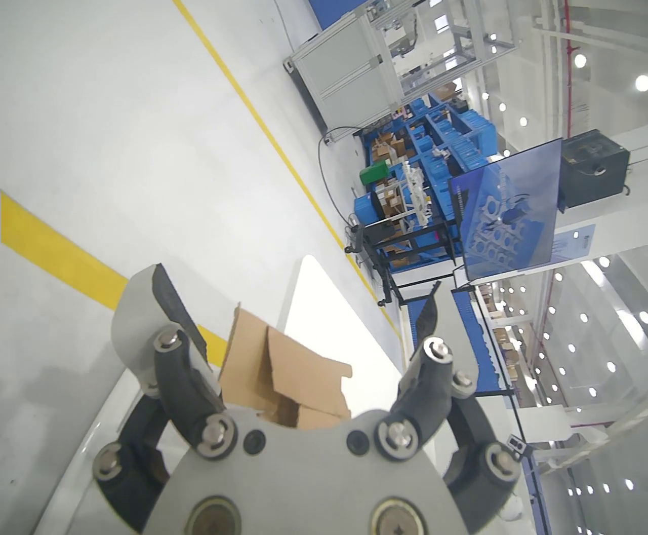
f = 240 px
- range to the spot at (499,186): 1.9m.
- range to the spot at (153,24): 1.0m.
- range to the spot at (421,299): 4.0m.
- range to the spot at (80,188): 0.6m.
- range to the spot at (378,15): 2.0m.
- range to the spot at (362,29): 2.1m.
